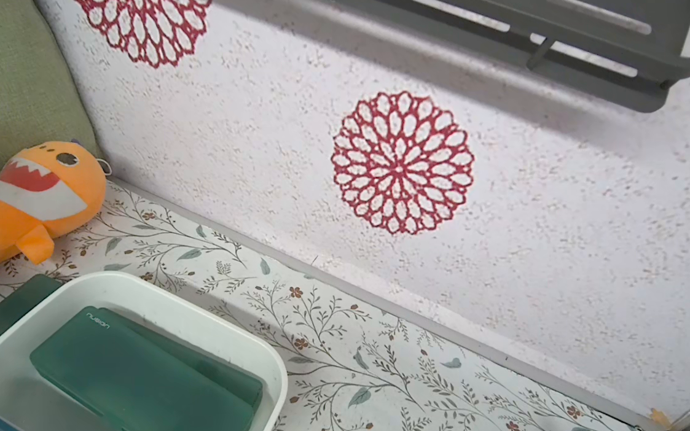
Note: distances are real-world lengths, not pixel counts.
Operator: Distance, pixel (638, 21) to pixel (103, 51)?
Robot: 588 mm or so.
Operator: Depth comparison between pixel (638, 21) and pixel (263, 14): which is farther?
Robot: Pixel (263, 14) is further.
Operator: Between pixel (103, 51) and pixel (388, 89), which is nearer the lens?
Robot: Pixel (388, 89) is the nearer one.
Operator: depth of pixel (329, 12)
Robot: Depth: 449 mm.
